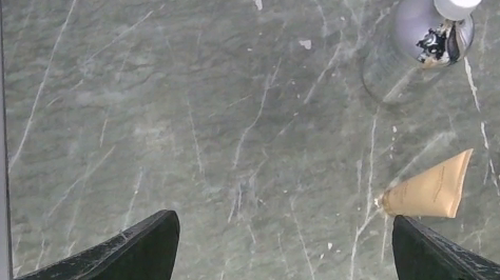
Question: Check the distance from my fingertips to the tan tube. I need it in cm. Tell me briefly.
Answer: Close to 20.9 cm.

